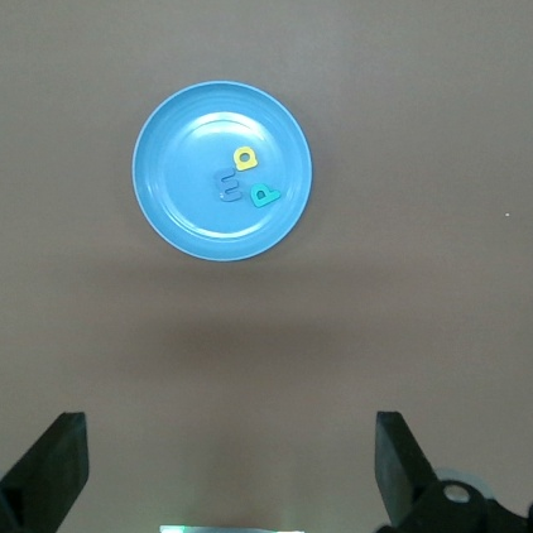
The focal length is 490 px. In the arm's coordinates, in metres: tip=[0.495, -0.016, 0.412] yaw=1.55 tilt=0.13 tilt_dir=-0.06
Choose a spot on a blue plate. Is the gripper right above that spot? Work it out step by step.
Blue plate: pixel (222, 155)
Where the gripper would land: (256, 215)
Gap right in the image ≈ -0.037 m
Gap up in the image ≈ 0.068 m
Image right, in the arm's axes = (cos(yaw), sin(yaw)) = (cos(1.55), sin(1.55)) = (0.021, 1.000)
Image up, in the arm's axes = (-sin(yaw), cos(yaw)) = (-1.000, 0.021)
Move = gap right × image right + gap up × image up = -0.037 × (0.021, 1.000) + 0.068 × (-1.000, 0.021) = (-0.069, -0.036) m
Target = tip + move = (0.495, -0.016) + (-0.069, -0.036) = (0.426, -0.052) m
Distance to move = √((-0.069)² + (-0.036)²) = 0.078 m
Lined up (within 0.02 m)? 0.078 ≥ 0.02, so no
